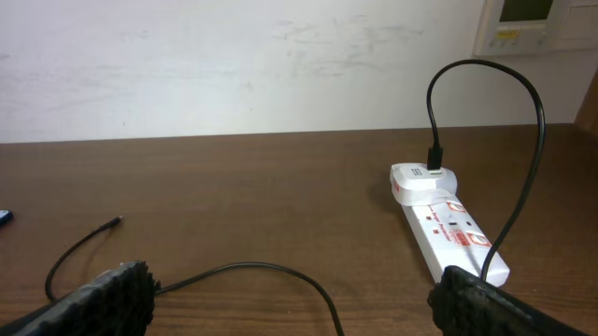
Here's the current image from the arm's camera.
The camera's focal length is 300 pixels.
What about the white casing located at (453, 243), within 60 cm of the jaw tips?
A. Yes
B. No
A.
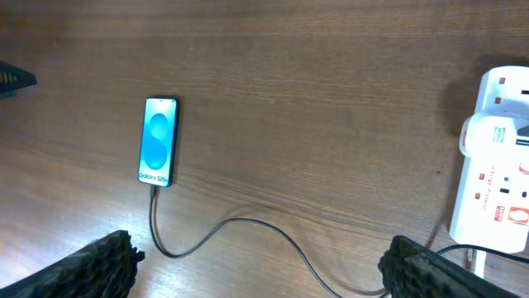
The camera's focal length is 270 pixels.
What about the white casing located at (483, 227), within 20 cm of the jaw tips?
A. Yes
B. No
B.
